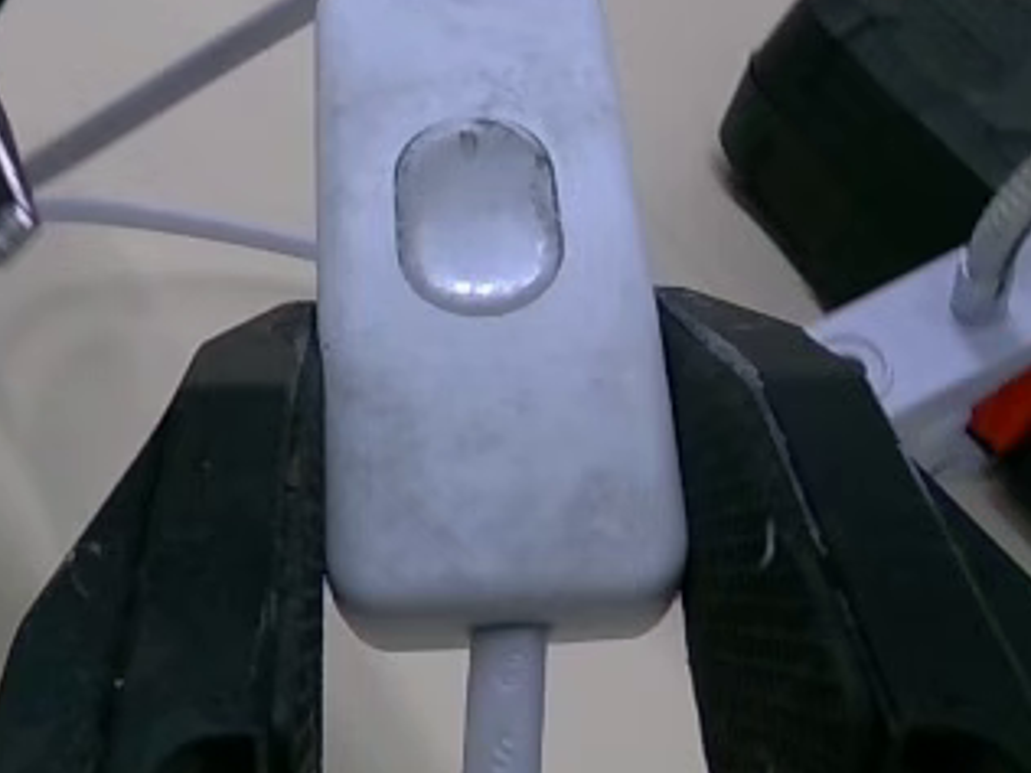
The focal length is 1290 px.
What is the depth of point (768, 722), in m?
0.070
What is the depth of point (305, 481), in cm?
7.7
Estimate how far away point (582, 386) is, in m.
0.087
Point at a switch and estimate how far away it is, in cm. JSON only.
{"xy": [497, 304], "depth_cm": 9.1}
